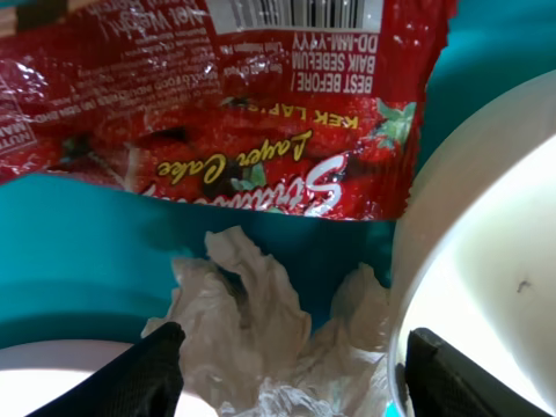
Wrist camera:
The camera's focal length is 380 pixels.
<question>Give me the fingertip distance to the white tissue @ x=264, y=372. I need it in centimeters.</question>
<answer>1.8 cm</answer>
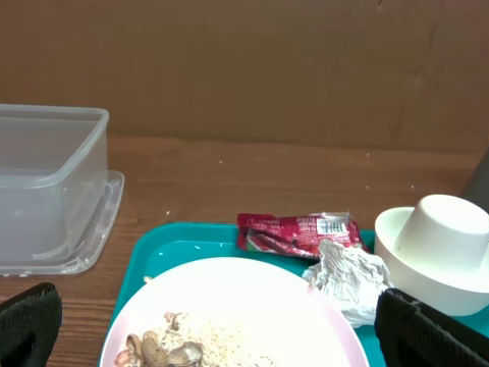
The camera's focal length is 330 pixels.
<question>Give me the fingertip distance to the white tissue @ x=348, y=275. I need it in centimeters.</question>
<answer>22.0 cm</answer>
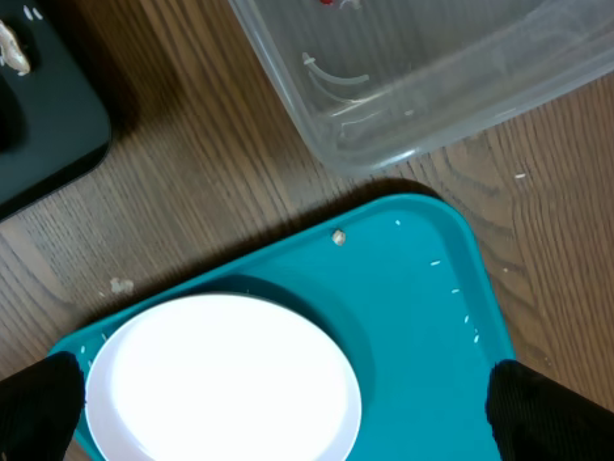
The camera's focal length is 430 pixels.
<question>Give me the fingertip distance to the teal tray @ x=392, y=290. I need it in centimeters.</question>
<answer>20.1 cm</answer>
